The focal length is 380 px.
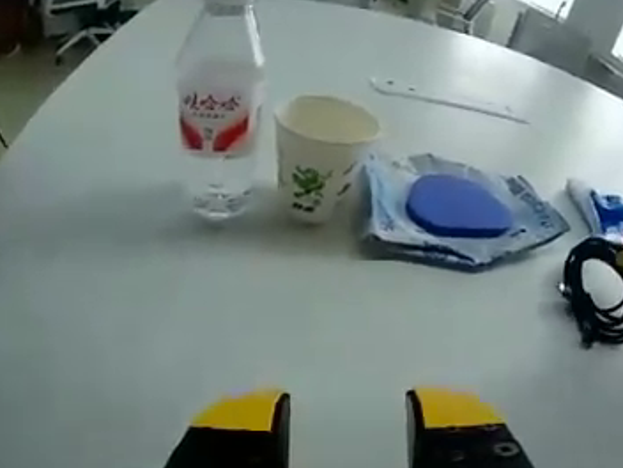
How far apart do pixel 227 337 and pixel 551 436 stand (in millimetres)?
223

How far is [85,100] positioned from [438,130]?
45.1 cm

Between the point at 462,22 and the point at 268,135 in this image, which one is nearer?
the point at 268,135

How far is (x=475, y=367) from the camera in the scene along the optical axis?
220mm

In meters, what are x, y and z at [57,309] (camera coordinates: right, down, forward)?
(-0.169, 0.049, 0.201)

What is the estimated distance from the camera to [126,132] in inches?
13.46

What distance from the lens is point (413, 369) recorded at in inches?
8.48

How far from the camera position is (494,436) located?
80 mm

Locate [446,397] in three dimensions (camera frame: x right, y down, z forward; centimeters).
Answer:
(4.1, 5.2, 10.4)

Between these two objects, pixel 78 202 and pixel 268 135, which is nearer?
pixel 78 202

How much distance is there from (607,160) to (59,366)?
0.844 metres

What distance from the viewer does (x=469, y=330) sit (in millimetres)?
241

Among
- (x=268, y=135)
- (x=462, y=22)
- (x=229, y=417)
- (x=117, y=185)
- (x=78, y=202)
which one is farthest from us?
(x=462, y=22)

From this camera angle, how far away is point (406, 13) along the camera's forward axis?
13.146 ft

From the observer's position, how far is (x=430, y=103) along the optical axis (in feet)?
1.666

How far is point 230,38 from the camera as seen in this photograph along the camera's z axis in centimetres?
19.0

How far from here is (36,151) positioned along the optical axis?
301mm

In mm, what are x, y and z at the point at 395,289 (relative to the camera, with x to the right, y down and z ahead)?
(59, 40, 258)

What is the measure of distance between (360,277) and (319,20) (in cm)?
70.9

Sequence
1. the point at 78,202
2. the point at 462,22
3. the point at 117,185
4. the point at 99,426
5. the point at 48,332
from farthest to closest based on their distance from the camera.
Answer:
the point at 462,22, the point at 117,185, the point at 78,202, the point at 48,332, the point at 99,426

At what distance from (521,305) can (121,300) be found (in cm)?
29.6

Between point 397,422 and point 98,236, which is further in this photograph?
point 98,236

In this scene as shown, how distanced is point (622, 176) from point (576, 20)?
290.6cm
